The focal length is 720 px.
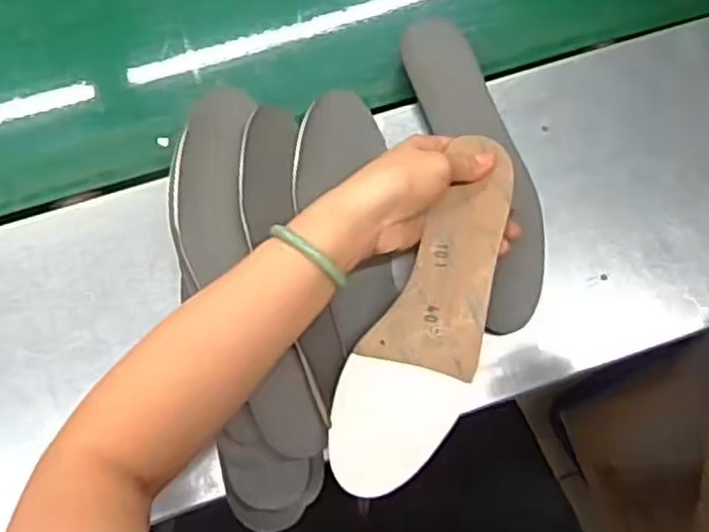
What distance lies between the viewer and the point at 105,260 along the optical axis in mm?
543

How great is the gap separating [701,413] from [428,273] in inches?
8.53

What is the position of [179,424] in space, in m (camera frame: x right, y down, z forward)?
(-0.101, 0.091, 0.413)

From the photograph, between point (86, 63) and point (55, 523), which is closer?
point (55, 523)

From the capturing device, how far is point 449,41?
1.915ft

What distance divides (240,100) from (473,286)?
8.47 inches

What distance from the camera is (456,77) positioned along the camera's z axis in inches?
22.91

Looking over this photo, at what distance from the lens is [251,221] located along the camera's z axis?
506 millimetres

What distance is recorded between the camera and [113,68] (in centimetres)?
61.4

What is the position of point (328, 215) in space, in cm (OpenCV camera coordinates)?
(-1.6, -3.2, 45.3)

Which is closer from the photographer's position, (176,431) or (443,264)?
(176,431)

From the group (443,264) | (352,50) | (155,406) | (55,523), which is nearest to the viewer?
(55,523)

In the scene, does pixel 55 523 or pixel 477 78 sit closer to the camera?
pixel 55 523

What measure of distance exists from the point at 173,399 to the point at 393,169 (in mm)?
193

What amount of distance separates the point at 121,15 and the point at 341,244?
1.089ft

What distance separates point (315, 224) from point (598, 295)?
0.810ft

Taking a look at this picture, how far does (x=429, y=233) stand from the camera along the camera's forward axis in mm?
503

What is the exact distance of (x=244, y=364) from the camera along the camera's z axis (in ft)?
1.43

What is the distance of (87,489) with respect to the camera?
369 millimetres

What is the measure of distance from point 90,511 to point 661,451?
0.41 meters

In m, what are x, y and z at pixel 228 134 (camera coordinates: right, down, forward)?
(-0.090, -0.094, 0.519)

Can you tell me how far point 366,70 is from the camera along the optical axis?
1.994 feet

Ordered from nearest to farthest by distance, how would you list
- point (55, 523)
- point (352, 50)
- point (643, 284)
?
point (55, 523) → point (643, 284) → point (352, 50)
